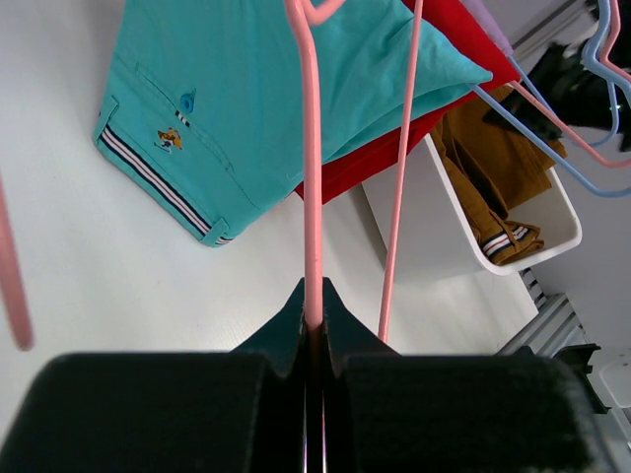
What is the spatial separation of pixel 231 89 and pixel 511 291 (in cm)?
62.3

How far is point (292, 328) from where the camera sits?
0.094m

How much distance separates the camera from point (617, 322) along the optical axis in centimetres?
74.2

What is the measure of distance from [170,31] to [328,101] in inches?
6.67

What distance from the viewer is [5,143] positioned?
36.8 centimetres

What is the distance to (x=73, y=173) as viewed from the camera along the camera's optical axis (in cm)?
39.1

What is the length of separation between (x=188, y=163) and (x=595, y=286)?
0.787 metres

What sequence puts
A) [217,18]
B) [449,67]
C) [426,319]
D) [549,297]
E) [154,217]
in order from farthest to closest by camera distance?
1. [549,297]
2. [426,319]
3. [154,217]
4. [217,18]
5. [449,67]

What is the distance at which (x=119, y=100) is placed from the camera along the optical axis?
1.259ft

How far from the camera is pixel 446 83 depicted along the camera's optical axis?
22.9 cm

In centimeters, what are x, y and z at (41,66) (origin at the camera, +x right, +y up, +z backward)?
(-29.8, 18.6, -41.0)

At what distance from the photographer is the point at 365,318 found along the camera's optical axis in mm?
519

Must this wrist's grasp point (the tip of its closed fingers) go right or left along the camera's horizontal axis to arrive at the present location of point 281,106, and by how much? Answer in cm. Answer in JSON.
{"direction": "left", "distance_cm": 2.7}

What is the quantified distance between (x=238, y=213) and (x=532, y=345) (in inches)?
23.43

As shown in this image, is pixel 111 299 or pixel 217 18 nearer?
pixel 217 18

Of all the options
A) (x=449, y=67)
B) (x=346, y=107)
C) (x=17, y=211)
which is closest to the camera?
(x=449, y=67)

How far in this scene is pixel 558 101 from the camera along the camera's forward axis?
0.416m

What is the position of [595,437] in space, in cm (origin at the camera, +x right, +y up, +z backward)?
(2.2, -1.6, -3.1)

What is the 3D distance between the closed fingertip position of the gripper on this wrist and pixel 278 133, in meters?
0.197

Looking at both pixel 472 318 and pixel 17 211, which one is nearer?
pixel 17 211

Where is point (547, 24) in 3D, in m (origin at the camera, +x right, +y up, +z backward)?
(0.349, 0.328, -0.581)

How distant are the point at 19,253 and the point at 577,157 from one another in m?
0.850

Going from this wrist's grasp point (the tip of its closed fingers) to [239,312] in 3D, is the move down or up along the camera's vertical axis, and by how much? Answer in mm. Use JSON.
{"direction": "down", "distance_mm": 65}

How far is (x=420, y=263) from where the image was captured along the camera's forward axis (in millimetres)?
495

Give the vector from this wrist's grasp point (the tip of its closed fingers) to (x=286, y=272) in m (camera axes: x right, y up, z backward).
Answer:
(-0.039, -0.023, -0.332)

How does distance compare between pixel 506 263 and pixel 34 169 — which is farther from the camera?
pixel 506 263

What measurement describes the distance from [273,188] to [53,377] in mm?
321
